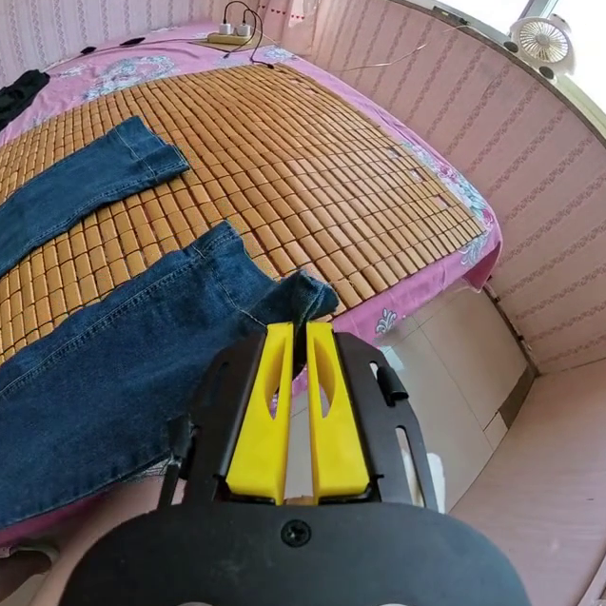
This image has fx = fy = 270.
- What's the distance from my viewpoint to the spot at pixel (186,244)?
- 33.6 cm
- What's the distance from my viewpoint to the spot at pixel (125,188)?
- 34.5 cm
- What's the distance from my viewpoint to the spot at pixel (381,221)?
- 43.4 cm
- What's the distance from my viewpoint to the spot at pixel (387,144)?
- 57.7 cm
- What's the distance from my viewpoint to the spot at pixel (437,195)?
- 52.4 cm
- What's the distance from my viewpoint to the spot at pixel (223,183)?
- 39.7 cm
